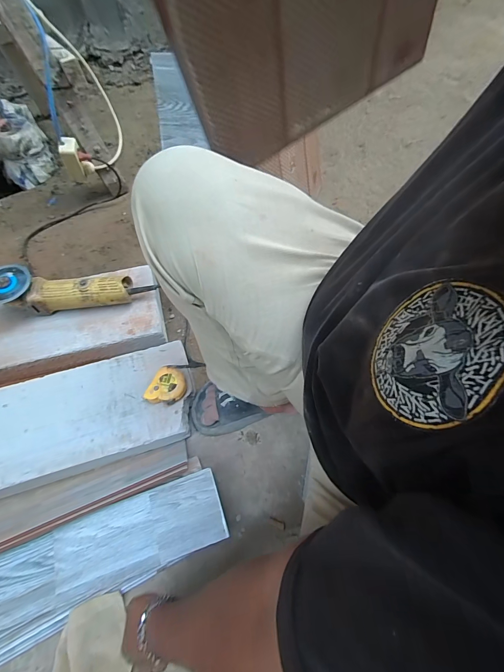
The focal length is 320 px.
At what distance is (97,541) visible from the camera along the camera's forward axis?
53.4 centimetres

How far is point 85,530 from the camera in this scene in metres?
0.54

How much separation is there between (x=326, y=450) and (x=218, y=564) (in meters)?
0.40

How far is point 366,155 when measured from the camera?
117.5 cm

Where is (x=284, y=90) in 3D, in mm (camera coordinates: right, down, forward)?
(48, -363, 489)

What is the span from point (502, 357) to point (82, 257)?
1.01 m

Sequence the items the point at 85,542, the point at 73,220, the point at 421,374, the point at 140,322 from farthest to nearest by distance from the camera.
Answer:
1. the point at 73,220
2. the point at 140,322
3. the point at 85,542
4. the point at 421,374

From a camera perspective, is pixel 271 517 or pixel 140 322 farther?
pixel 140 322

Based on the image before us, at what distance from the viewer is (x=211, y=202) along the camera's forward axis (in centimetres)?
36.8

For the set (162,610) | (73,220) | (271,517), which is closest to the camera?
(162,610)

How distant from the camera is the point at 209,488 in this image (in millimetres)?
575

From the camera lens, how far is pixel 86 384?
0.66 m

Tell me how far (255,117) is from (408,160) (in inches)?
35.20

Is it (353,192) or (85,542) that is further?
(353,192)

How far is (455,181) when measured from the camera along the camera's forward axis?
20.4 cm

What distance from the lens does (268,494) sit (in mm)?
632

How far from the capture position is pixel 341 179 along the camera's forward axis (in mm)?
1103

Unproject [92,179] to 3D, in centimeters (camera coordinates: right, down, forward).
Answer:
(-52.5, -51.3, 107.7)

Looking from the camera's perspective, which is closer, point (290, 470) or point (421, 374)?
point (421, 374)

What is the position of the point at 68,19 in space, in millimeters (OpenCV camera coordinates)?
(-702, -1206, 1263)

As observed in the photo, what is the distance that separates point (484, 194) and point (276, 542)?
24.07 inches

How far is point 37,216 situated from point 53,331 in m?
0.52

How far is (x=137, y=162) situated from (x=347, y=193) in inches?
28.78
